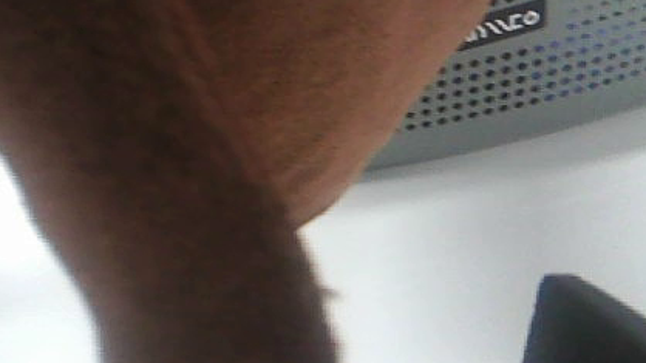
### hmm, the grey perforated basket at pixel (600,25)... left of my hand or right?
To center on the grey perforated basket at pixel (600,25), the arm must translate right.

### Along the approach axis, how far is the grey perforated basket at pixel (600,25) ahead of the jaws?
To be level with the grey perforated basket at pixel (600,25), the gripper must still advance 35.0 cm.

